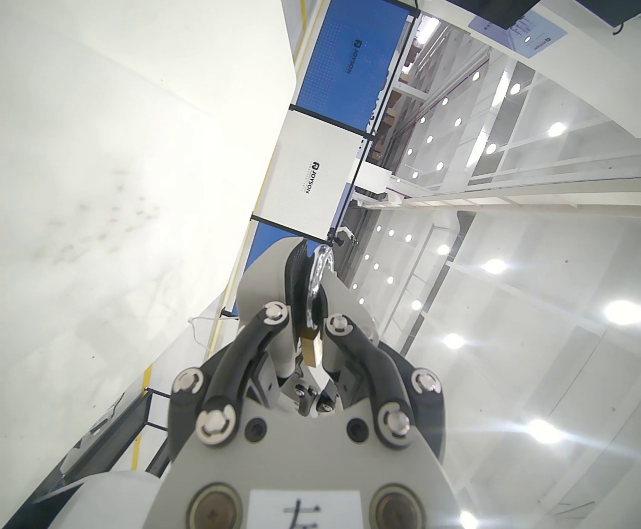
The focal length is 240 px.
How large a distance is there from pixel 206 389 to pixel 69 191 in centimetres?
16.4

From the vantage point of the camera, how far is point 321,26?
2.336 metres

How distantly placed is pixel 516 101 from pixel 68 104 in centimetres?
654.6

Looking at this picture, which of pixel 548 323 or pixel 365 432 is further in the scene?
pixel 548 323

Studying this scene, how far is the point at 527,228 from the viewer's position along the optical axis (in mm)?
4150

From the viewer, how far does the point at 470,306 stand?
4.649 metres

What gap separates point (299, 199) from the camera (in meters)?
2.902

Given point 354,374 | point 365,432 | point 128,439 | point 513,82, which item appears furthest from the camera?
point 513,82

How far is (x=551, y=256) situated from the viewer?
375.1cm

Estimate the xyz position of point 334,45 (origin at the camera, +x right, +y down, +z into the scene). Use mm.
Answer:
(247, -2277, 2387)

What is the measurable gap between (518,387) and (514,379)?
5.36 inches

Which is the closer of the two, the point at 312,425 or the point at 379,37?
the point at 312,425

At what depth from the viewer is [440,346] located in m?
4.920

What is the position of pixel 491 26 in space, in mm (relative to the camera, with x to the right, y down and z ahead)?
(1727, -2283, 2035)

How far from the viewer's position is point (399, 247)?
6575mm

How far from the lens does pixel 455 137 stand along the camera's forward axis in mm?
5300

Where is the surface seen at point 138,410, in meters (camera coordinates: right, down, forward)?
(-1.395, 1.179, 1.850)

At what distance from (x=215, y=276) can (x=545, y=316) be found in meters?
5.094

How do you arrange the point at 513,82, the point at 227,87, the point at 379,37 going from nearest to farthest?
the point at 227,87
the point at 379,37
the point at 513,82

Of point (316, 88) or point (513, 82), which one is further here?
point (513, 82)

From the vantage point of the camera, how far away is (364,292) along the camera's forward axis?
7.228 metres

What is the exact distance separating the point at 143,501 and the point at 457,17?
3.726 metres

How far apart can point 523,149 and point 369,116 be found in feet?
11.838
